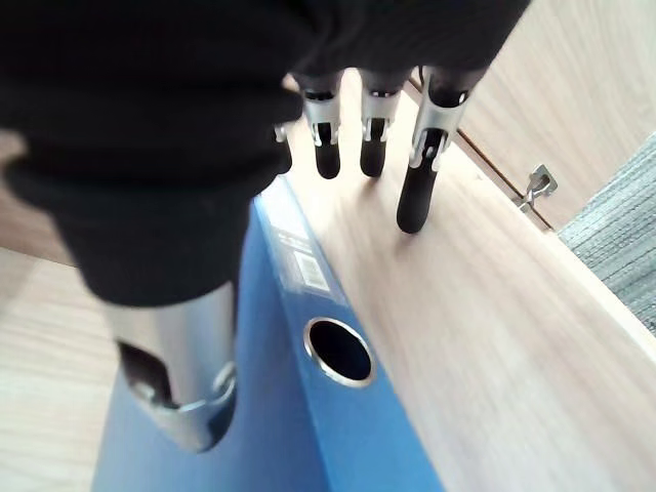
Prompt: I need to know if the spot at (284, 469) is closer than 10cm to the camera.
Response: Yes.

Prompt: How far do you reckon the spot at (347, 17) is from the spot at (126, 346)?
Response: 7.8cm.

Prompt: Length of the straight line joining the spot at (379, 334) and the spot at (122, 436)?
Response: 16.9cm.

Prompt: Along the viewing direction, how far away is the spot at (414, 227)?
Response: 13.3cm.

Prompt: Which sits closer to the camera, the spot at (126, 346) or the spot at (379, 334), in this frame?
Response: The spot at (126, 346).

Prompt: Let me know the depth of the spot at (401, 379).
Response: 9.7cm.

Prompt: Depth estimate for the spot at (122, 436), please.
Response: 18.5cm.

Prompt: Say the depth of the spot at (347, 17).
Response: 6.0cm.

